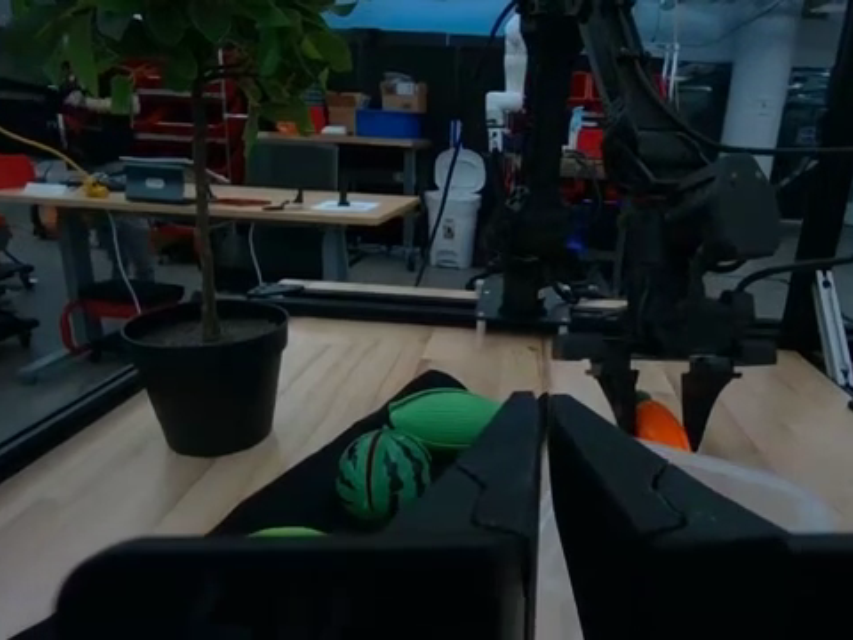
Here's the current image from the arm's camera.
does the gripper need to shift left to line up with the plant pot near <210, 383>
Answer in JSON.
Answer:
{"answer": true}
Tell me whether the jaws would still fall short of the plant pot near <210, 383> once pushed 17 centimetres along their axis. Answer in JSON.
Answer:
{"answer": true}
